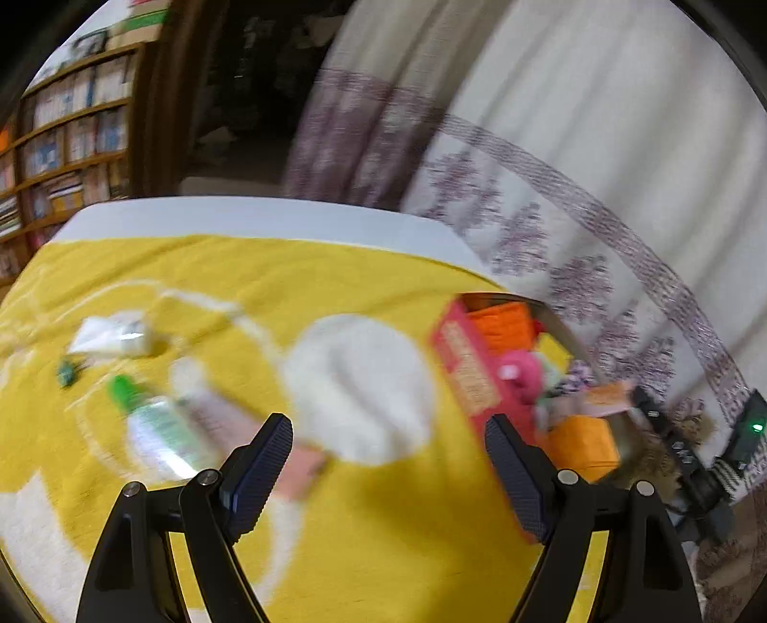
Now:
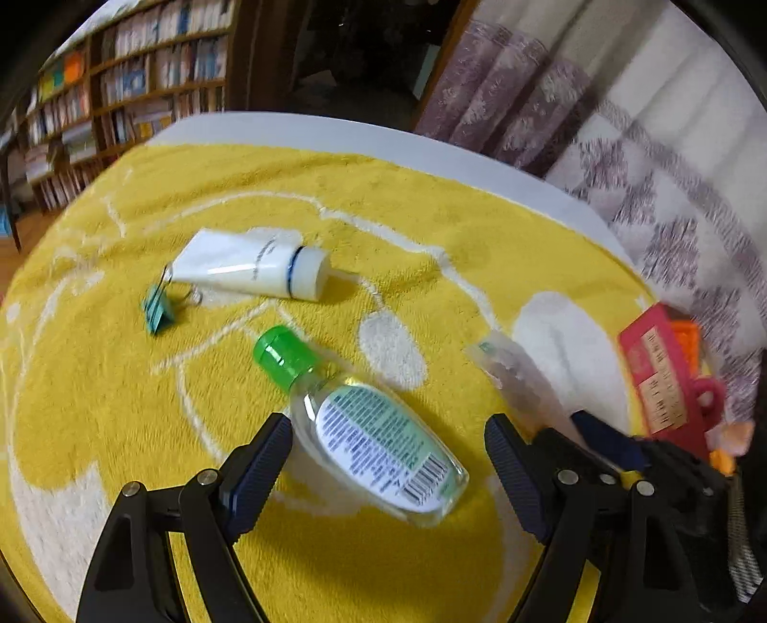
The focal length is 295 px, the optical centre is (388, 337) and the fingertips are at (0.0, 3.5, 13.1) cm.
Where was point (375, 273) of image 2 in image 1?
[186, 331]
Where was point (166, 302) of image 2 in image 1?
[72, 367]
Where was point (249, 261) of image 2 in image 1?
[111, 336]
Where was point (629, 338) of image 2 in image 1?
[434, 334]
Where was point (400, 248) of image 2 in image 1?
[208, 308]
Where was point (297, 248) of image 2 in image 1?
[133, 323]
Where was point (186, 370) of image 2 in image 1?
[83, 407]
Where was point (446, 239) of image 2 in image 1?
[247, 293]
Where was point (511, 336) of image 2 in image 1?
[287, 359]
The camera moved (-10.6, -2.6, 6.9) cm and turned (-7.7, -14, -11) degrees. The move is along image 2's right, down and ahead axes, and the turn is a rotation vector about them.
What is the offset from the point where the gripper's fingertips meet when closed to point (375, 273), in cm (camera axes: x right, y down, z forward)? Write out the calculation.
Same point in image 1: (186, 331)
Lens distortion: too large to triangulate
Estimated depth ~ 17.6 cm
Right of the camera = (x - centre x) * depth / focal length = (375 - 388) * 17.6 / 295 = -0.8 cm
Down from the camera = (y - centre y) * depth / focal length = (273 - 337) * 17.6 / 295 = -3.8 cm
From the fingertips = (right, down, depth) - fingertips = (-0.8, -3.8, 17.6) - (0.0, 3.5, 13.1) = (-0.8, -7.3, 4.5) cm
Between the fingers? no
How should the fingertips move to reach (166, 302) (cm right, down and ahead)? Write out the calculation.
Same point in image 1: (72, 367)
Lens distortion: too large to triangulate
Estimated depth ~ 12.4 cm
Right of the camera ~ -11.9 cm
Down from the camera ~ -1.9 cm
From the fingertips = (right, down, depth) - fingertips = (-11.9, -1.9, 12.4) - (0.0, 3.5, 13.1) = (-11.9, -5.4, -0.7) cm
Between the fingers? no
